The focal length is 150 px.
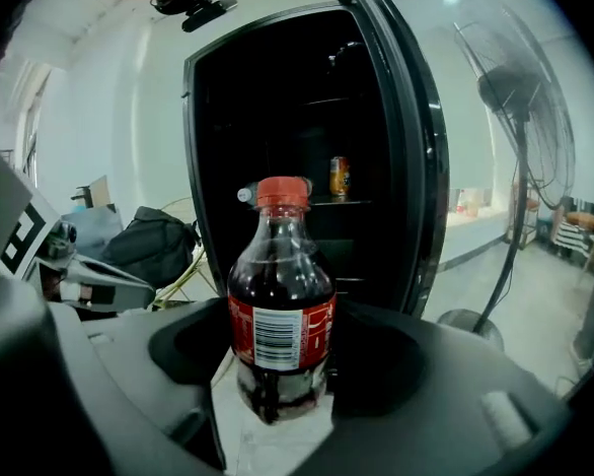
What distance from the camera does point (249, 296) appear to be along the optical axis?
0.063 m

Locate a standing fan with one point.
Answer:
[515, 98]

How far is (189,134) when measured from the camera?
0.696 ft

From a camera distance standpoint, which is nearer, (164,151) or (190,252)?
(190,252)

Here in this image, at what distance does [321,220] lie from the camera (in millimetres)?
500

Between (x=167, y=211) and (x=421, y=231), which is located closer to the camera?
(x=421, y=231)

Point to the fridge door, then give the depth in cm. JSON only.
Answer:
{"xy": [418, 174], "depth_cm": 13.6}

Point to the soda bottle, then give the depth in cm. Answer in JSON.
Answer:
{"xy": [280, 294], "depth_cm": 6.0}

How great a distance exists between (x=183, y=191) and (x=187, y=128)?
0.664m

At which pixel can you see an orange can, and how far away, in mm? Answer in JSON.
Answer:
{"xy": [339, 176], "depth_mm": 412}

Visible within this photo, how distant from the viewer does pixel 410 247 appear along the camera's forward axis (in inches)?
6.53

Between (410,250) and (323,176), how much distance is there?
1.244ft

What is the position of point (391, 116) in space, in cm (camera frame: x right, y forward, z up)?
(12.4, 14.4, 14.9)

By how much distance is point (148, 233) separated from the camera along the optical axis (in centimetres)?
42.1

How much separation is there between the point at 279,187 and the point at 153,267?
602 millimetres

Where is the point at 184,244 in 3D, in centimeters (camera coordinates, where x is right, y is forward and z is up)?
(-41.3, 48.5, -2.9)

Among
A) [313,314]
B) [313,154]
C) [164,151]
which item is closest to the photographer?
[313,314]

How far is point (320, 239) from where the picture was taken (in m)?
0.520

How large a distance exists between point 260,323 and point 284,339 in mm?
13

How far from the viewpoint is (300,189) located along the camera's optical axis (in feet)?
0.238

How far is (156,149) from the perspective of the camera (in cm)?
66.9
